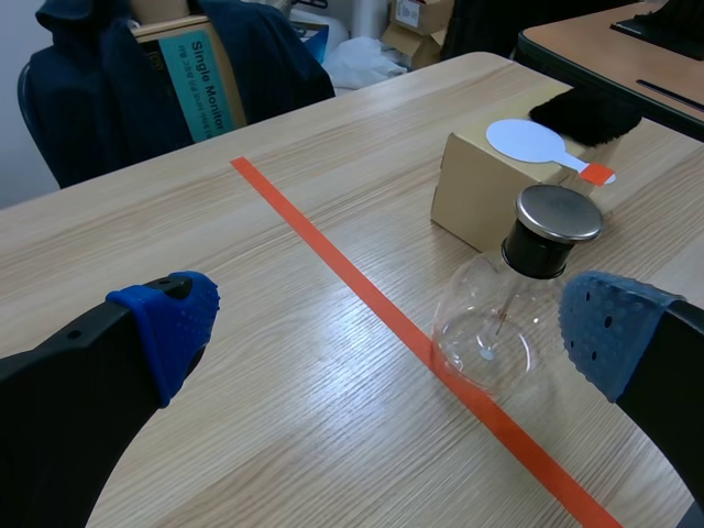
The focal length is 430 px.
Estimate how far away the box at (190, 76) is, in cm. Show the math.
Real span ≈ 9.0 cm
Endpoints: (168, 89), (227, 56)
Span in pixels = √((227 - 168)² + (89 - 56)²) = 68 px
Distance = focal length × real span / span in pixels = 430 × 9.0 / 68 = 56.9 cm
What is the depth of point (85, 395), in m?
0.072
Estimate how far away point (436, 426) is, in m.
0.316
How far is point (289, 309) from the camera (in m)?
0.382
